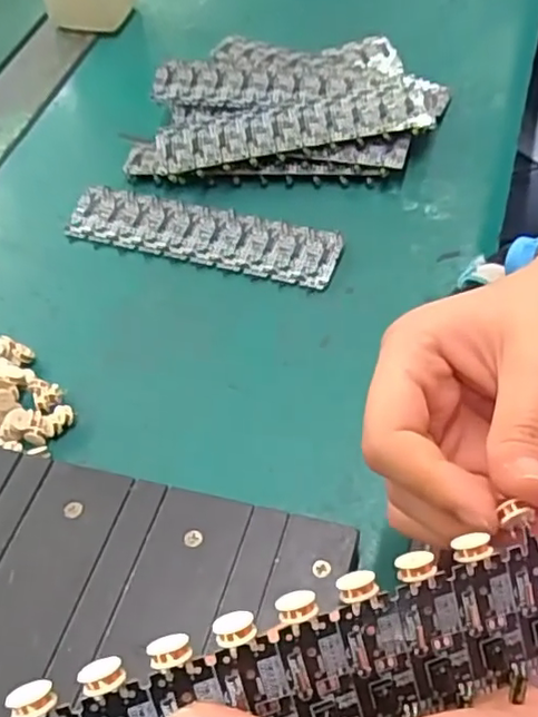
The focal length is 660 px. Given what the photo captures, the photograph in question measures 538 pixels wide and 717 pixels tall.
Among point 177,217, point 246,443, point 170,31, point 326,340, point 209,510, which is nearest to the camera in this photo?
point 209,510

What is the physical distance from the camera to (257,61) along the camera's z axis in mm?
465

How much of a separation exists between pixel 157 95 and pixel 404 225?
174 millimetres

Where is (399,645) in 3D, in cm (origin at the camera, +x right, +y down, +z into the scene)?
(3.3, 7.3, 15.6)

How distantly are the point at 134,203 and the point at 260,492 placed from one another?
0.660 ft

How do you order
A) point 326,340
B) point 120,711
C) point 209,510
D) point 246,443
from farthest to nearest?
1. point 326,340
2. point 246,443
3. point 209,510
4. point 120,711

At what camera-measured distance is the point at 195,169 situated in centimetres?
40.9

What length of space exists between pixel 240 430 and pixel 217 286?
93 mm

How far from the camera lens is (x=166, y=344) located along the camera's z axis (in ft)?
1.141

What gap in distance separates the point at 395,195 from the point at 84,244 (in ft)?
0.592

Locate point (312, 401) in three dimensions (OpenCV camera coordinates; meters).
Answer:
(0.021, 0.022, 0.315)

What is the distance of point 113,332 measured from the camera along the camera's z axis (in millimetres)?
355

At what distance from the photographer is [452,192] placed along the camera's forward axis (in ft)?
1.313

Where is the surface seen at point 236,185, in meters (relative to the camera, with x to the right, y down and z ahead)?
(-0.018, -0.098, 0.417)

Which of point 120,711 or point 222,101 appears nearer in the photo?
point 120,711

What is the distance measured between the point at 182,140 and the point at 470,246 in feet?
0.587

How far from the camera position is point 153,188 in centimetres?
41.7

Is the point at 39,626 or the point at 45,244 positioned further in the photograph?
the point at 45,244

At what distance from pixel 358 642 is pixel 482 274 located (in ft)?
0.573

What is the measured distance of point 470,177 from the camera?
0.410 meters

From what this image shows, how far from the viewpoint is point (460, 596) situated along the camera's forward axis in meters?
0.159

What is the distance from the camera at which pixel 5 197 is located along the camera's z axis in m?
0.423

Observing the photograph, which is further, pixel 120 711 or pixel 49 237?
pixel 49 237
